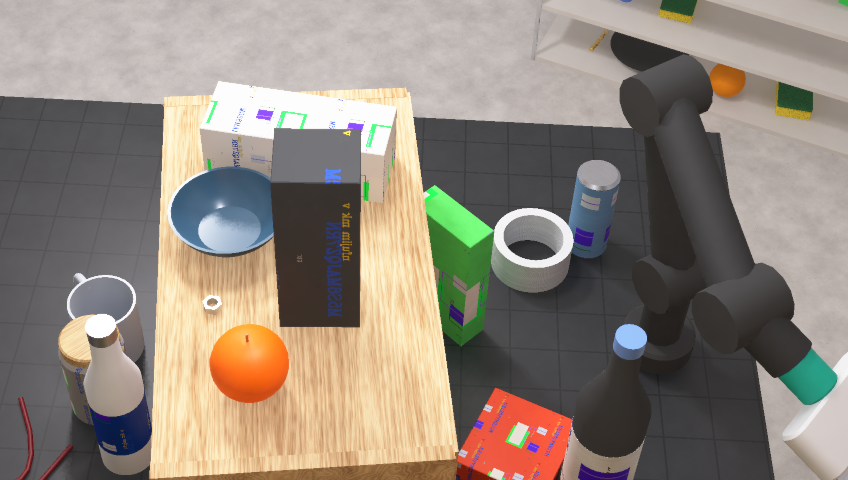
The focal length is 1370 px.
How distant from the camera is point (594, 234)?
5.650ft

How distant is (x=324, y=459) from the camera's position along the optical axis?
3.909 ft

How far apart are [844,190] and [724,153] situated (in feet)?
0.818

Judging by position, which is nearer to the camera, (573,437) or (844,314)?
(573,437)

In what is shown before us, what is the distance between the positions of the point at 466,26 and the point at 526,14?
0.476 ft

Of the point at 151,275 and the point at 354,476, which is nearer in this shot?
the point at 354,476

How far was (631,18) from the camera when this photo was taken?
9.394 ft

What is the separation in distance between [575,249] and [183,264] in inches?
23.58

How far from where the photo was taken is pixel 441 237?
1.559 m

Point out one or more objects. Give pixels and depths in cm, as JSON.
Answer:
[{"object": "nut", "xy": [212, 301], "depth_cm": 130.0}, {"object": "box", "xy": [459, 264], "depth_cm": 156.1}]

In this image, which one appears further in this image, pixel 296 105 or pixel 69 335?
pixel 69 335

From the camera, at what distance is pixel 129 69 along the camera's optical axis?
9.600ft

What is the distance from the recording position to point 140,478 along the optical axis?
4.993 ft

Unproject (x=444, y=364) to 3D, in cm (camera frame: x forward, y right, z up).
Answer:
(126.5, 1.9, -11.5)

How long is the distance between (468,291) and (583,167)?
0.750 feet

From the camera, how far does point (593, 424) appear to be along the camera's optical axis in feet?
4.470

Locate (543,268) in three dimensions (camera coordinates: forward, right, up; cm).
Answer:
(168.8, 14.7, -3.5)

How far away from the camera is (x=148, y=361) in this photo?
1628 mm
